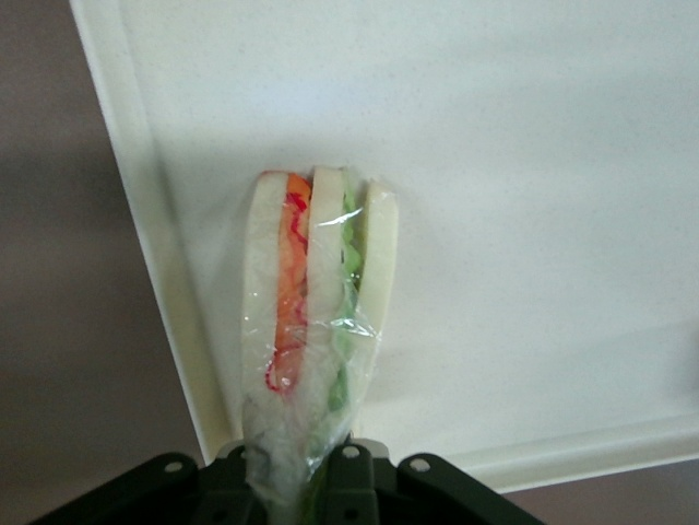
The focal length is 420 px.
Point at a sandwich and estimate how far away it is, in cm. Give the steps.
Position in the image: (316, 317)
Opposite edges: (242, 344), (377, 347)
Size in pixels = √((377 − 242)² + (347 − 344)²) = 135 px
True size ≈ 4.6 cm
Distance = focal length × true size / size in pixels = 420 × 4.6 / 135 = 14.3 cm
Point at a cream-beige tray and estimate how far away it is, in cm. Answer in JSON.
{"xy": [523, 164], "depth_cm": 18.1}
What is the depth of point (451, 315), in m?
0.199
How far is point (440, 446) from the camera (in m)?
0.223
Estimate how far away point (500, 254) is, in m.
0.192
